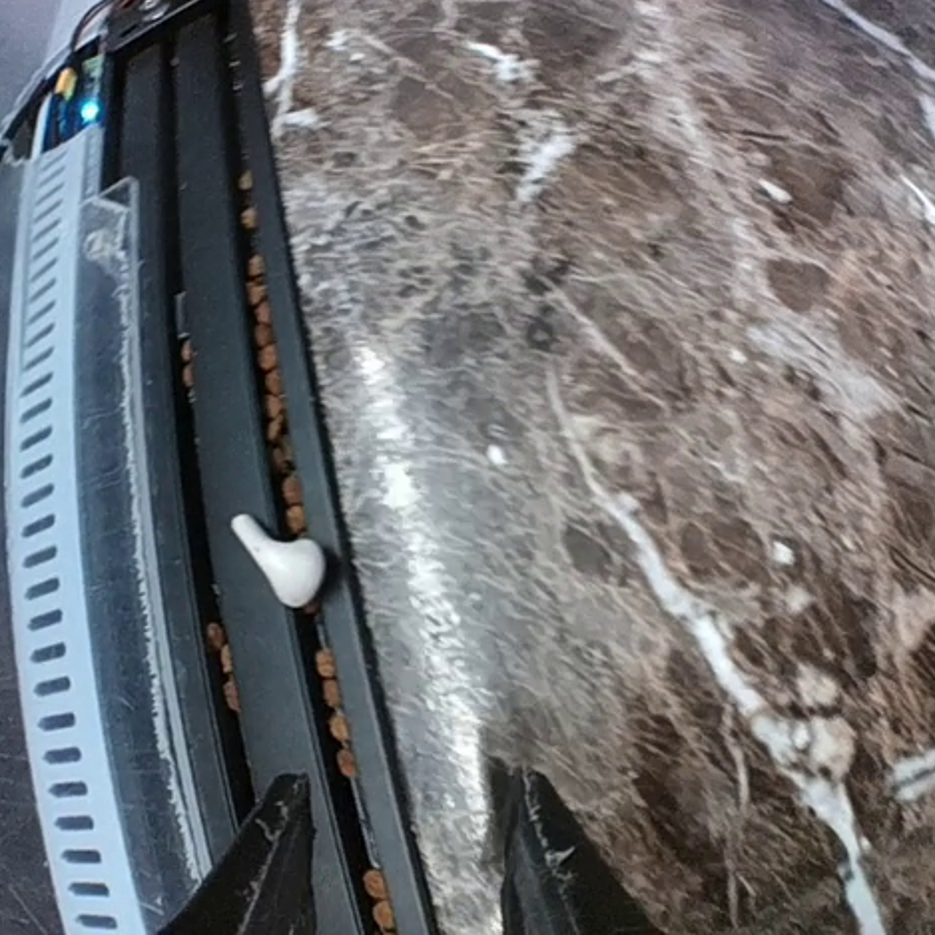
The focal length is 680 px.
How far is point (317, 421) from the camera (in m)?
0.18
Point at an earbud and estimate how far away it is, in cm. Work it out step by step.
Position in the image: (294, 567)
Endpoints: (260, 567), (303, 539)
Span in pixels = √((303 - 260)² + (567 - 539)²) = 51 px
True span ≈ 1.3 cm
Distance from the camera = focal length × true span / span in pixels = 680 × 1.3 / 51 = 17.3 cm
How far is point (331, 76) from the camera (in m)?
0.22
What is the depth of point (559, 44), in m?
0.19
